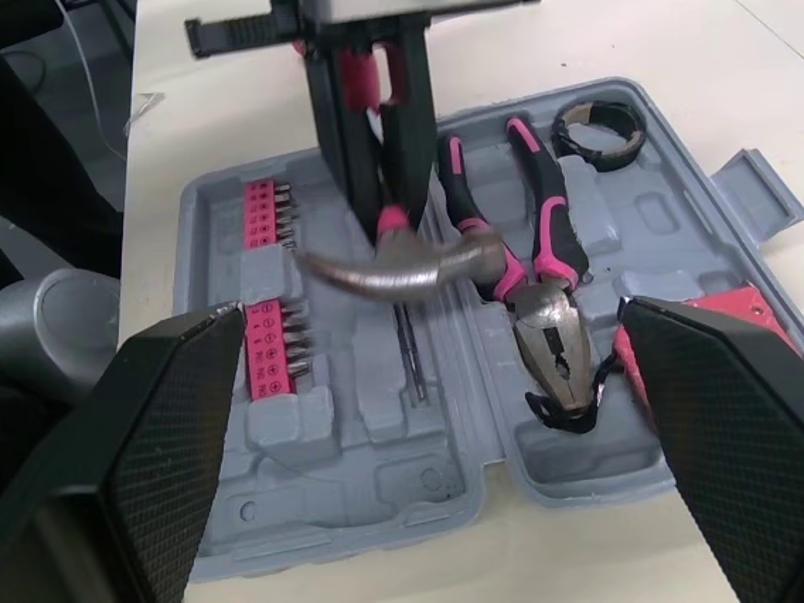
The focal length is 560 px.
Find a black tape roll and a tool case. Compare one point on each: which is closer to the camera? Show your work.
Black tape roll: at (620, 118), depth ≈ 28.2 cm
Tool case: at (346, 464), depth ≈ 20.9 cm
Comparison: 20.9 < 28.2
Answer: tool case
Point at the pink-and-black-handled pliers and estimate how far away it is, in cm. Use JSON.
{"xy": [548, 323], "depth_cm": 22.2}
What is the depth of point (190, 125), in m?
0.363
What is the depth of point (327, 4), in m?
0.119
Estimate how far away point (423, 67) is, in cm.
18.4
